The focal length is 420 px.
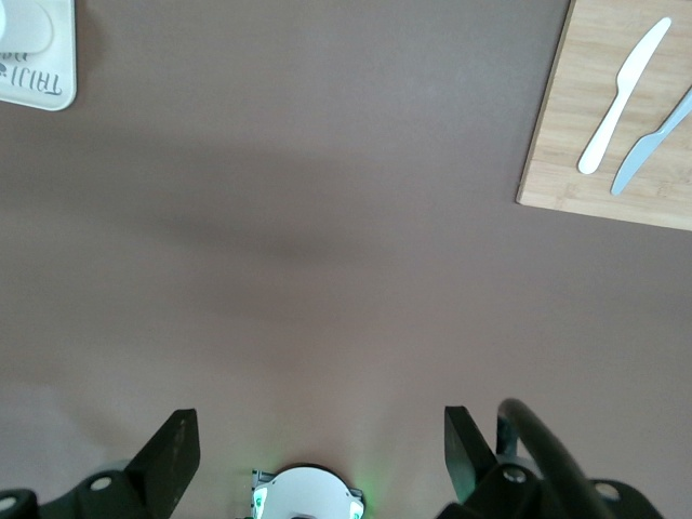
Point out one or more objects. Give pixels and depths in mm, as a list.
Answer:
- board (561, 130): 489 mm

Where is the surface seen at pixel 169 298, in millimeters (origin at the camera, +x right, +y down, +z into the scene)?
(-259, 54, 602)

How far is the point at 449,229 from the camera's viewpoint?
549 mm

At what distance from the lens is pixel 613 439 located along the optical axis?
0.643m

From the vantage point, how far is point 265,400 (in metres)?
0.652

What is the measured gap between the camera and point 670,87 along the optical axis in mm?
467

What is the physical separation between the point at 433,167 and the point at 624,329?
1.173 feet

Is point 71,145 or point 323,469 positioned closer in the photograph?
point 71,145

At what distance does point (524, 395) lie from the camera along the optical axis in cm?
62.5

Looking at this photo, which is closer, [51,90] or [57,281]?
[51,90]

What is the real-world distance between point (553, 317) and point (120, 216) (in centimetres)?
61.2

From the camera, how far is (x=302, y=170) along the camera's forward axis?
0.533 meters

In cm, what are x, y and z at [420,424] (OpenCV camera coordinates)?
(11.2, 25.5, 65.2)

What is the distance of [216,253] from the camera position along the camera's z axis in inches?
22.65

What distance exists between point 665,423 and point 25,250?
97.6 centimetres

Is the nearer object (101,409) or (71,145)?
(71,145)

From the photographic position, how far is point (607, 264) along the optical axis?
0.553 meters

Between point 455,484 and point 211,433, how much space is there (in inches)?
25.17
